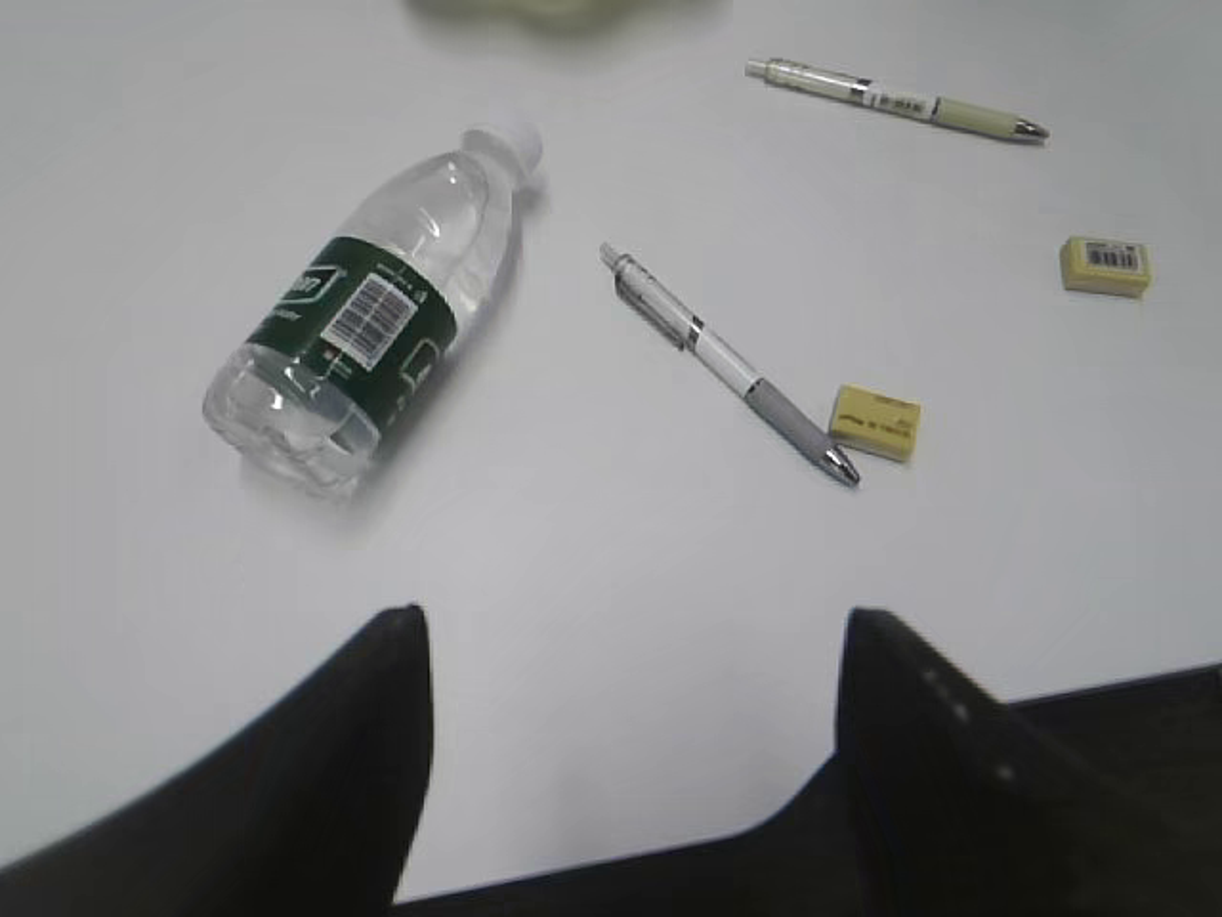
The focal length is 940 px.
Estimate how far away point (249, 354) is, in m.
0.321
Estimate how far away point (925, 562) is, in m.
0.352
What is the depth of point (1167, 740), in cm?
32.7
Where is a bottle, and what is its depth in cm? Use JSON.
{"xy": [325, 377], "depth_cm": 31.5}
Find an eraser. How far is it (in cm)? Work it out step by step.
Position in the image: (871, 421)
Opposite edges: (833, 411), (915, 435)
Size in pixels = √((915 − 833)² + (435 − 411)²) = 85 px
Actual size ≈ 3.2 cm
Depth = focal length × actual size / size in pixels = 940 × 3.2 / 85 = 35.4 cm
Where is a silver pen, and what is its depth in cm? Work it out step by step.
Position in the image: (638, 287)
Opposite edges: (602, 255), (856, 484)
Size in pixels = √((856 − 602)² + (484 − 255)²) = 342 px
Actual size ≈ 14.6 cm
Depth = focal length × actual size / size in pixels = 940 × 14.6 / 342 = 40.1 cm
